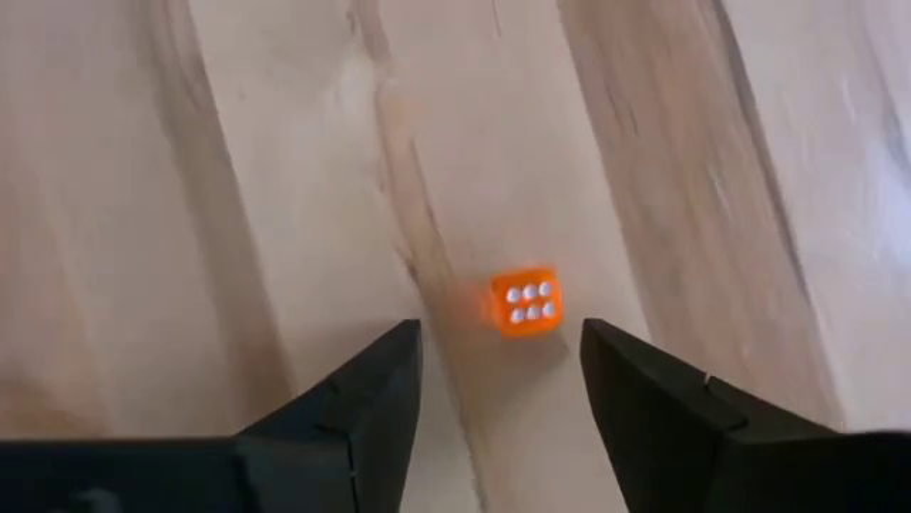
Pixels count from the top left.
end effector aim correction toward the orange die at pixel column 525, row 301	0.4 centimetres right; 0.7 centimetres up
